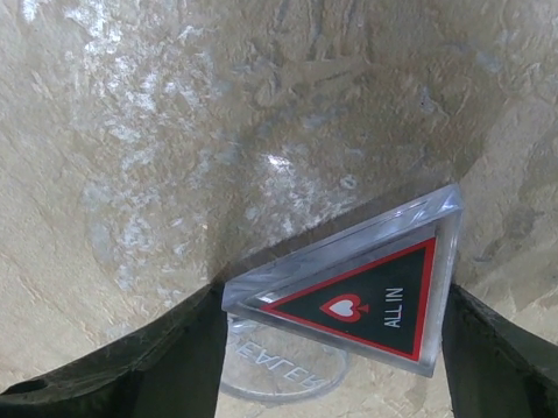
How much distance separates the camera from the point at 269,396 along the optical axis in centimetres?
18.8

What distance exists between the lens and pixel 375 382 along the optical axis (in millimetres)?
179

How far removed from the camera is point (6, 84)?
115 mm

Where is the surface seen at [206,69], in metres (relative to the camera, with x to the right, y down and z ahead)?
(-0.015, -0.029, 0.108)

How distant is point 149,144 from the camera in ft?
0.40

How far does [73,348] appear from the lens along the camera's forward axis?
0.588ft

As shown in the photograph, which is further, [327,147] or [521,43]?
[327,147]

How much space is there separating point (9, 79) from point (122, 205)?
38 millimetres

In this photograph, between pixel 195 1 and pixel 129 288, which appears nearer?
pixel 195 1

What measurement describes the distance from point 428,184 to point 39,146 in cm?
9.2

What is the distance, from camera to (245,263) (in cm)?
14.5

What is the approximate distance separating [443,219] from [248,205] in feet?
0.16

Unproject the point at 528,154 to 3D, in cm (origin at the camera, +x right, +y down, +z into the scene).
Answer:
(5.8, -1.3, 11.2)

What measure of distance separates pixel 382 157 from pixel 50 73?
0.242ft

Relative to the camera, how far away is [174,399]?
98 millimetres

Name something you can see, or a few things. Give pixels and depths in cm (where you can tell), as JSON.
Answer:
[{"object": "clear round button", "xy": [288, 377]}, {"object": "triangular button", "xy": [366, 296], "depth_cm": 13.7}, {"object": "table", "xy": [72, 100], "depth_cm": 11.6}]

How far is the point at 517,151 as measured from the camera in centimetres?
11.2

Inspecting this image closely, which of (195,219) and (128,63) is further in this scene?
(195,219)
